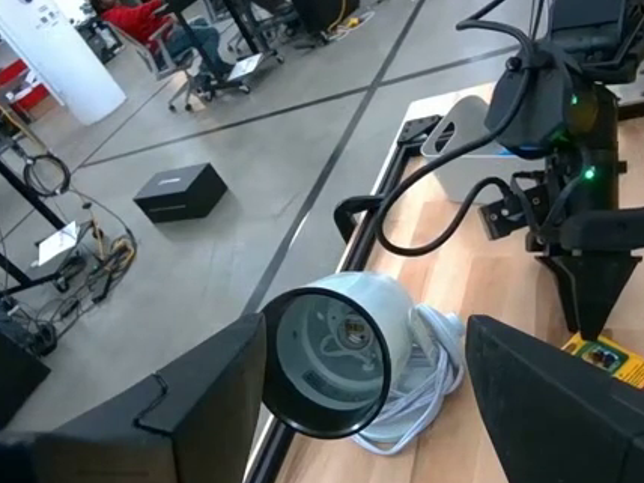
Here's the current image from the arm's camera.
So which is further, the surface at (53, 190) or the surface at (142, 413)?
Options: the surface at (142, 413) | the surface at (53, 190)

the surface at (53, 190)

What is the distance between the camera and the surface at (124, 54)?
Options: 5.59 m | 3.14 m

5.59 m

How far off is the surface at (26, 394) from whoever took this picture?
Options: 8.67 m | 4.47 m | 2.30 m | 16.83 m

2.30 m

So how far is the surface at (53, 190) from the surface at (142, 413)?
Options: 5.97 m | 3.69 m

3.69 m

please estimate depth for the surface at (542, 407)
Options: 0.14 m | 0.44 m | 0.24 m | 0.08 m

0.08 m

